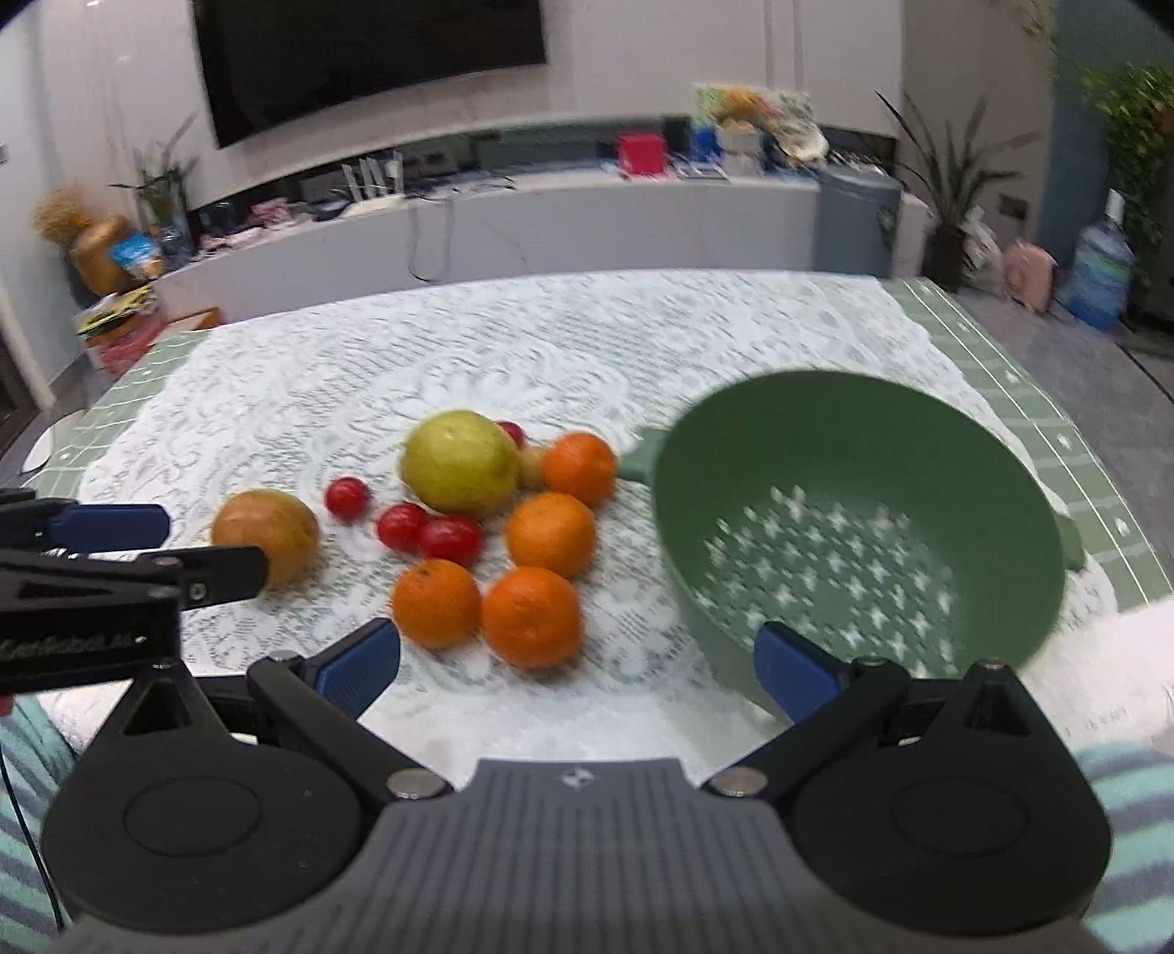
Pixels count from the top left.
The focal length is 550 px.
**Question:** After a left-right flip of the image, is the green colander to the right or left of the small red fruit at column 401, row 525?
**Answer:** left

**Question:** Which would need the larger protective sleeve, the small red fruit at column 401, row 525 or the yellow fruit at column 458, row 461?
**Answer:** the yellow fruit

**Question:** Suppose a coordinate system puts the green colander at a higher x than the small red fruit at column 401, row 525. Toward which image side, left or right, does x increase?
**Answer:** right

